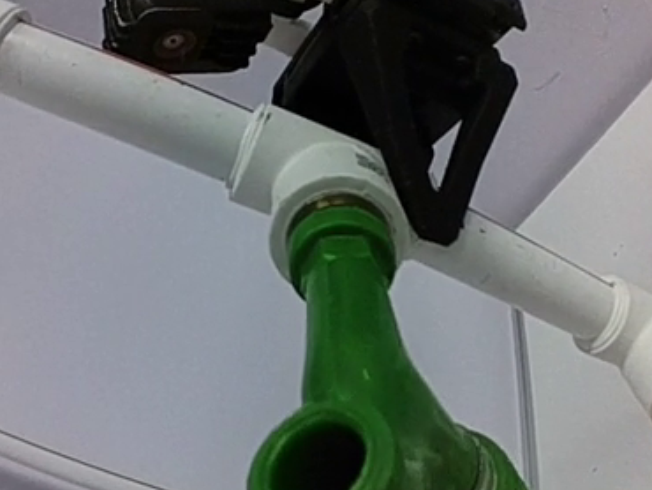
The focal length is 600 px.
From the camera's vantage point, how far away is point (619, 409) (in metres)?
0.599

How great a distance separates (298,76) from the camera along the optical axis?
219mm

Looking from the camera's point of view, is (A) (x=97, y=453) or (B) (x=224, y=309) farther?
(B) (x=224, y=309)

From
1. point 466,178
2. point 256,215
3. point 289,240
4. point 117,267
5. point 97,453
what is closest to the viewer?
point 289,240

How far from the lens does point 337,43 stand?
199mm

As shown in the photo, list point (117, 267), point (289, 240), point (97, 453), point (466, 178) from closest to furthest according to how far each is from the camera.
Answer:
point (289, 240)
point (466, 178)
point (97, 453)
point (117, 267)

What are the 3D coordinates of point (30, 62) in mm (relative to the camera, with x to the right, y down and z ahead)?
(-90, -56, 163)

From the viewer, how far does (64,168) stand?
75.8 cm

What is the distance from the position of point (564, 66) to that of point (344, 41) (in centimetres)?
70.0

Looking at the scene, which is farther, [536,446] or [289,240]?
[536,446]

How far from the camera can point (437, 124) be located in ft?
0.707

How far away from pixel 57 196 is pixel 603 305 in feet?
2.274

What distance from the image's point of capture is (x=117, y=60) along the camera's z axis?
0.564 feet

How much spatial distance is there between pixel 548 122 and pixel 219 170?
781 mm

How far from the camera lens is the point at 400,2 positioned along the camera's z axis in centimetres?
19.2

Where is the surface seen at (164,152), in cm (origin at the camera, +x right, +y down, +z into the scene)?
(-4.9, -2.8, 17.8)

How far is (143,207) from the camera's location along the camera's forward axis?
77.3 centimetres

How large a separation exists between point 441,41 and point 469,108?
0.026 metres

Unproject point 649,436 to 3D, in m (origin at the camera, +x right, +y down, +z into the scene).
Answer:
(0.337, 0.196, 0.540)

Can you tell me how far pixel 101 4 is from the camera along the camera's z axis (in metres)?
0.790

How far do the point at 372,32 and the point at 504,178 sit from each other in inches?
31.74

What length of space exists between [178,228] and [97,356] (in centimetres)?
21.9

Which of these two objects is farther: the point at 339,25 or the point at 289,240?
the point at 339,25
